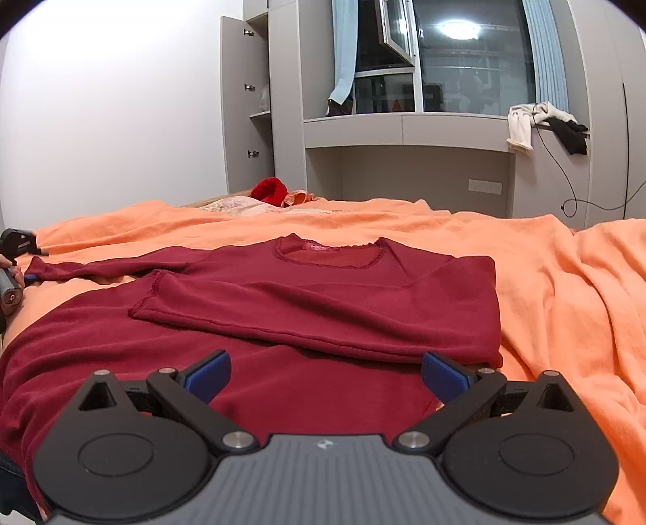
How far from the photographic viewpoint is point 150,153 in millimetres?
1498

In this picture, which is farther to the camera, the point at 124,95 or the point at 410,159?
the point at 410,159

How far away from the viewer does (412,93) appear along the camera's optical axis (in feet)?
6.626

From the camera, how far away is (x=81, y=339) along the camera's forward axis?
209mm

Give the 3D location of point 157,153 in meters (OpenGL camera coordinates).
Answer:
(-1.076, 0.823, -1.539)

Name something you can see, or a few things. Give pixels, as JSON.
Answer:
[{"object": "shirt", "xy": [323, 291]}]

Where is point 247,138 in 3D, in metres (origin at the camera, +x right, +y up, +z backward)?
(-0.631, 1.138, -2.085)

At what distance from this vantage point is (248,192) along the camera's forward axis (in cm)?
139.1

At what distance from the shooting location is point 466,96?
74.27 inches

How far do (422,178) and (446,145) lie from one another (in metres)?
0.590

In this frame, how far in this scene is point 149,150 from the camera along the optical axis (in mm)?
1490

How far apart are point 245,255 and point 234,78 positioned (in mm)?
2135

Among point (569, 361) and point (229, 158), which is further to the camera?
point (229, 158)

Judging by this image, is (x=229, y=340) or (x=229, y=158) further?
(x=229, y=158)

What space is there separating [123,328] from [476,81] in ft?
8.836

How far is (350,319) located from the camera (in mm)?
254

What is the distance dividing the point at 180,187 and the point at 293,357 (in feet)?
6.373

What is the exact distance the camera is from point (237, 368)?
7.56 inches
